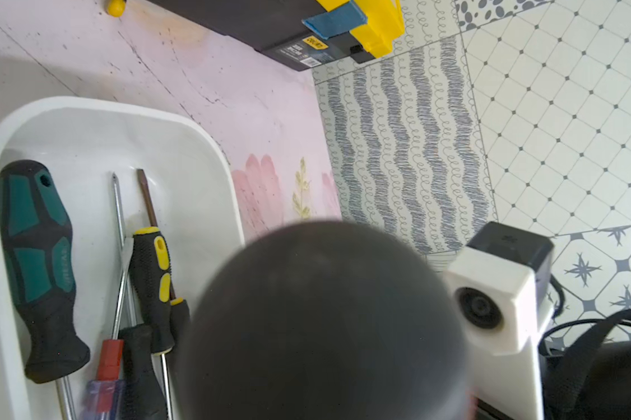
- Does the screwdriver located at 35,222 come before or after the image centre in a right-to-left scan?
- After.
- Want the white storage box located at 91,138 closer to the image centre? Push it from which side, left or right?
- Left.
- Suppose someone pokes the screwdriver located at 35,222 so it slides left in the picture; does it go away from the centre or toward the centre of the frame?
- Away from the centre.
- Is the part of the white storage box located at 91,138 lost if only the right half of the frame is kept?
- Yes.
